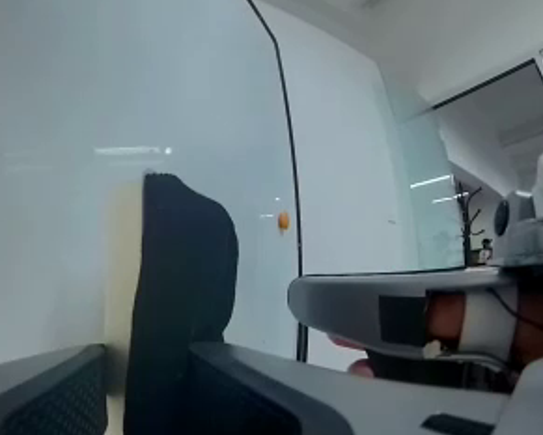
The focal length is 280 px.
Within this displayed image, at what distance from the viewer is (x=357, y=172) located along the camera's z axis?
146.1cm

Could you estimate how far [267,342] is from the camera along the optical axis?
37.5 cm

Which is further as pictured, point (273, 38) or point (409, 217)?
point (409, 217)

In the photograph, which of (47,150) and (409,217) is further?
(409,217)

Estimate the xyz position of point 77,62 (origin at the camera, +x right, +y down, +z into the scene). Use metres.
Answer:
(-0.107, -0.095, 0.124)

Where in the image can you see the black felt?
(181, 297)

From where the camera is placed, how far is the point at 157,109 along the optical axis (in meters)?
0.192

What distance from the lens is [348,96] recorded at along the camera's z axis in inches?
62.87

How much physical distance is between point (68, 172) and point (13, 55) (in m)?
0.070

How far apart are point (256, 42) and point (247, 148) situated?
0.924ft

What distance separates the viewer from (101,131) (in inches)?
5.47

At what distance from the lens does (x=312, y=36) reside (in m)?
1.569

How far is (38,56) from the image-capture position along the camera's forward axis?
0.099 metres

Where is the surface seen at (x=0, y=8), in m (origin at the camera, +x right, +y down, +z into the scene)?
(-0.125, -0.112, 0.075)

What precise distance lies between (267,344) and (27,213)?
0.347 meters

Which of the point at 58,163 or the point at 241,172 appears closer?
the point at 58,163

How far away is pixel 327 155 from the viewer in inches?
51.95

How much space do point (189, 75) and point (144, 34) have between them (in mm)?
63
